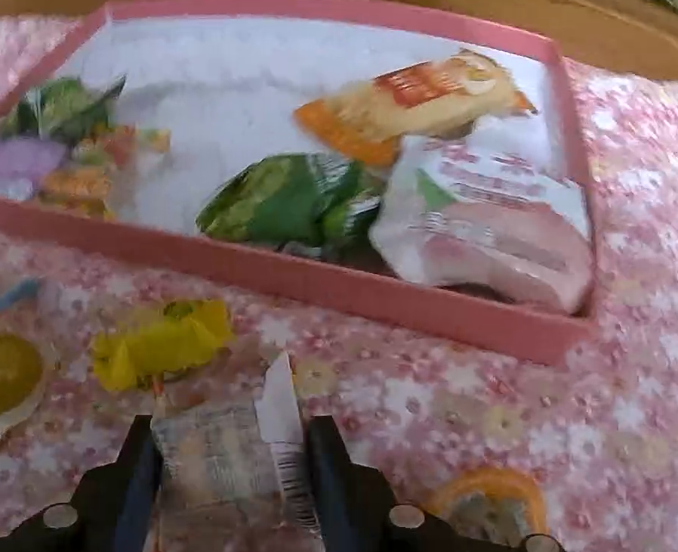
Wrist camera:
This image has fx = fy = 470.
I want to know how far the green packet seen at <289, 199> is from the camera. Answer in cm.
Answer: 14.1 cm
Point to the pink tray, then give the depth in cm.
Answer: <275, 273>, 14.1 cm
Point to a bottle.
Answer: not in view
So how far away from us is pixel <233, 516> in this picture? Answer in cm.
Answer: 9.8 cm
